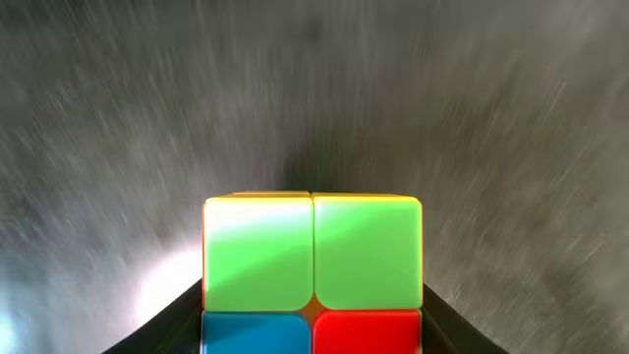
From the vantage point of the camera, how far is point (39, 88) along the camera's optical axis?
0.518 feet

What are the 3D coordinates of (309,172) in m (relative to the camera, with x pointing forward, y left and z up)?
(0.161, 0.002, 0.004)

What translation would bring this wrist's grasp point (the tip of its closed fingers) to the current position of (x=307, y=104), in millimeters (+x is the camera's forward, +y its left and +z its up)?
(62, 3, 68)

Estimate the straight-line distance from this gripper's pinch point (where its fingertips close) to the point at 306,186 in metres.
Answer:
0.07

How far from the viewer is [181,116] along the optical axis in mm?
159

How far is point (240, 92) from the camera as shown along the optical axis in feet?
0.53

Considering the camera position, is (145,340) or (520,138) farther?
(520,138)

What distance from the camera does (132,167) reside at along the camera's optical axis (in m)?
0.16

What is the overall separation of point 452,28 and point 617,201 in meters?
0.12

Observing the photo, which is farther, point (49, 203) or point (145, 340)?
point (49, 203)

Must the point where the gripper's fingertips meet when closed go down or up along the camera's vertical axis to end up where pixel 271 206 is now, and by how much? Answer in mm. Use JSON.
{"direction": "up", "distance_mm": 24}

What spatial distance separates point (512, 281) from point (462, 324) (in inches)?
4.45

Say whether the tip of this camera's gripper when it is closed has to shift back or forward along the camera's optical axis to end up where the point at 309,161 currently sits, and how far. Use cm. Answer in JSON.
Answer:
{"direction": "forward", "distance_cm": 6.1}

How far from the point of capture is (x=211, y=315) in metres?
0.07

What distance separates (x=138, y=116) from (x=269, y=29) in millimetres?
78

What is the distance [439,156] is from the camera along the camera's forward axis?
0.16 metres

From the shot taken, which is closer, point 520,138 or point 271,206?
point 271,206

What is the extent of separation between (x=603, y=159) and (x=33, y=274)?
293mm

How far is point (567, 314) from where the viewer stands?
163 mm

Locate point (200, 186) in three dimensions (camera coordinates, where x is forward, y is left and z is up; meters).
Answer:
(0.159, 0.055, -0.003)

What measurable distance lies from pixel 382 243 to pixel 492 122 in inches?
4.81

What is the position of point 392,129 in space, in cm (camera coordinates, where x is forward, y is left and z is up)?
(16.2, -4.0, 2.6)

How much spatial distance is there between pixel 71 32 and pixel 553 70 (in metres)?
0.24

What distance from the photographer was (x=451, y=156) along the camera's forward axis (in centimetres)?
16.3

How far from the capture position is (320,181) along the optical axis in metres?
0.16
